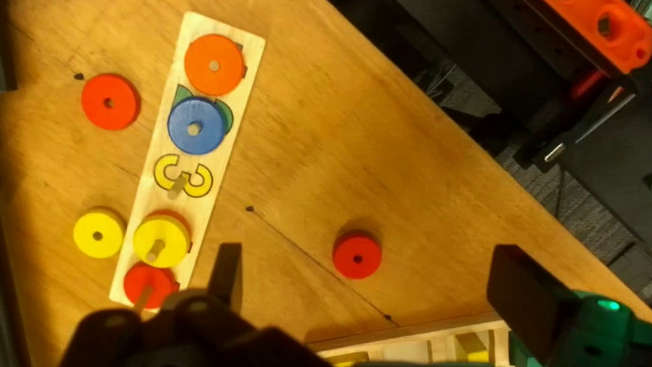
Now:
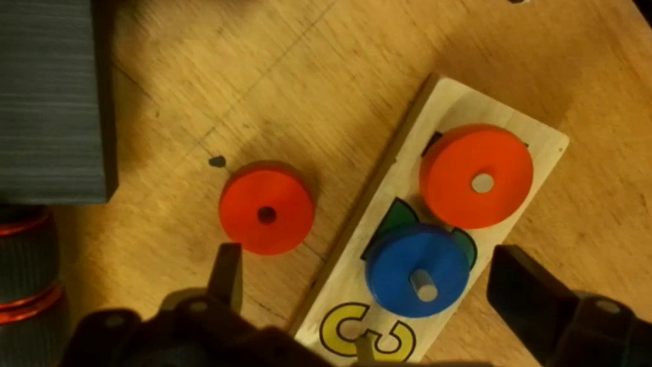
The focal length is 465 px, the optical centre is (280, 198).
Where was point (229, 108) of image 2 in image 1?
[79, 43]
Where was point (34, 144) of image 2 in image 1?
out of view
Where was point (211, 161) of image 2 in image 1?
[75, 77]
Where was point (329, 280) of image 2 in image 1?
[152, 140]
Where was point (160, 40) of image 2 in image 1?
[34, 6]
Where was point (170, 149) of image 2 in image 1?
[50, 71]
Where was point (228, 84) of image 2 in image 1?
[76, 29]
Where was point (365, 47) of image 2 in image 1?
[149, 0]
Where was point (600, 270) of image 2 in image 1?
[318, 123]
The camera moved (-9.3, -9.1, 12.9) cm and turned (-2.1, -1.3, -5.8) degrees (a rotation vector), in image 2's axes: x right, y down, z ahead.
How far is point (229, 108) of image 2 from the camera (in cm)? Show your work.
Same point in image 1: (79, 43)
Lens distortion: small
Without the rotation = (79, 43) rotated by (2.1, 1.3, 5.8) degrees = (106, 6)
Shift in x = 106 - 229 = -123 px
Pixels from centre = 106 - 280 = -174 px
Depth = (focal length × move right - pixels from centre × move ahead) / shift = (465 × (-9.3) - (-174) × 12.9) / (-123) = (-4324.5 - (-2244.6)) / (-123) = -2079.9 / (-123) = 16.9 cm
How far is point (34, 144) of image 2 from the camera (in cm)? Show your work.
Same point in image 1: out of view, so can't triangulate
Depth ≈ 13.9 cm
